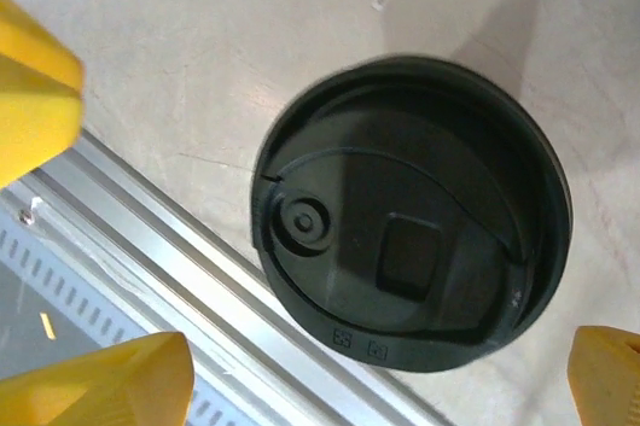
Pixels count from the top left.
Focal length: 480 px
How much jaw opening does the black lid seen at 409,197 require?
8.1 centimetres

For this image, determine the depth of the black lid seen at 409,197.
11.3 centimetres

